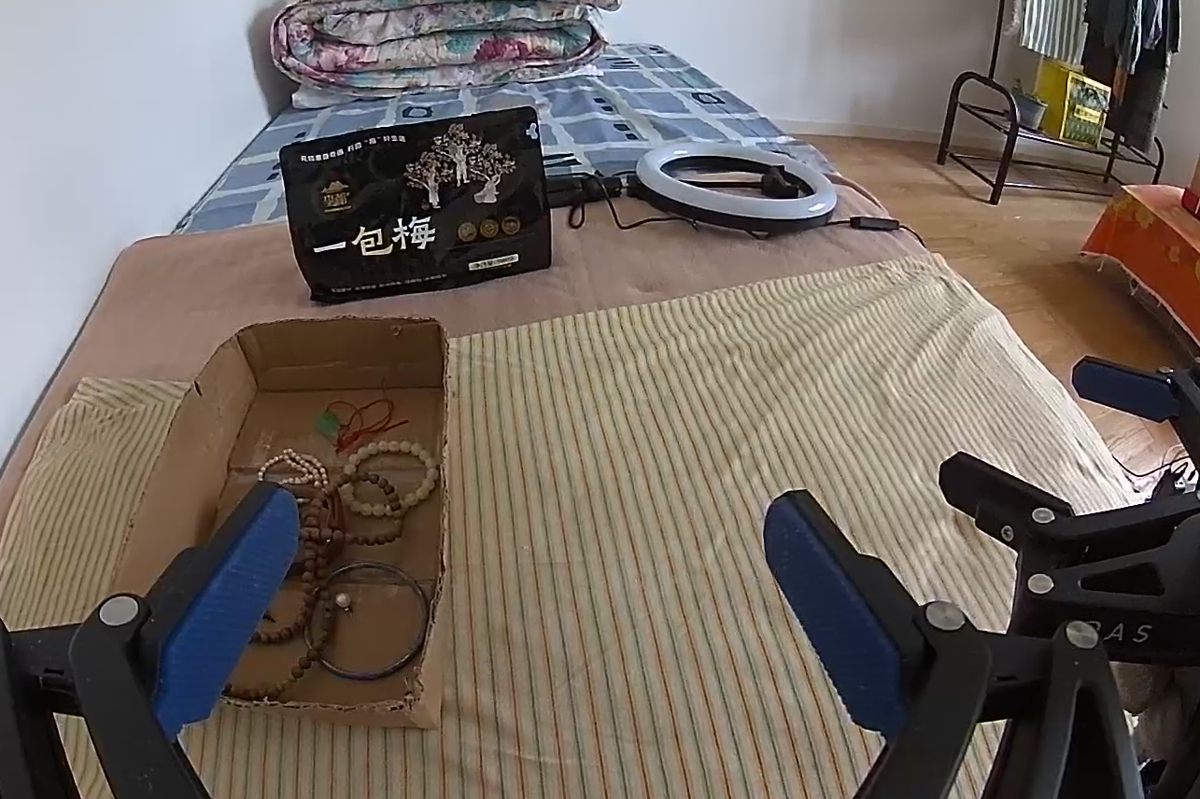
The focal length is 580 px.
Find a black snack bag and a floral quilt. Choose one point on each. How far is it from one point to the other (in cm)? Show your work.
Black snack bag: at (395, 209), depth ≈ 49.7 cm
Floral quilt: at (500, 11), depth ≈ 107.1 cm
Offset across the image ≈ 55.7 cm
Depth offset = 107.1 - 49.7 = 57.4 cm
Total distance = √(offset across the image² + depth offset²) = √(55.7² + 57.4²) = 80.0 cm
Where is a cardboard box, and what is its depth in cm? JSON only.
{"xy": [255, 402], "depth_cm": 40.2}
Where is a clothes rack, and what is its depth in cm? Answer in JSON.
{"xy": [981, 112], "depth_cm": 143.0}
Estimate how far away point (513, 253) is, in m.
0.526
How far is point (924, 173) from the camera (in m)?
1.565
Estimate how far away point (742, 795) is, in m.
0.189
